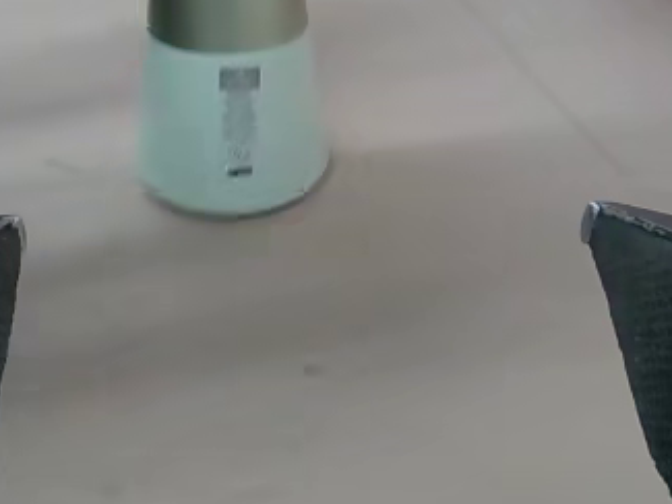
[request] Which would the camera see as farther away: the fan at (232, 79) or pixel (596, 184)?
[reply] Pixel (596, 184).
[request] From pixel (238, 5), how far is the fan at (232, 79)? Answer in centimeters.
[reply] Around 2.9 cm.
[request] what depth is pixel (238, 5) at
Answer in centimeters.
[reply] Around 30.1 cm.
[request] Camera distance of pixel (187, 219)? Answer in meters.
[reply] Around 0.341 m.
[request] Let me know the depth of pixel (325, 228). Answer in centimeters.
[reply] Around 34.1 cm.
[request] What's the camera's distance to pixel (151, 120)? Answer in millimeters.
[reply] Around 335 mm.
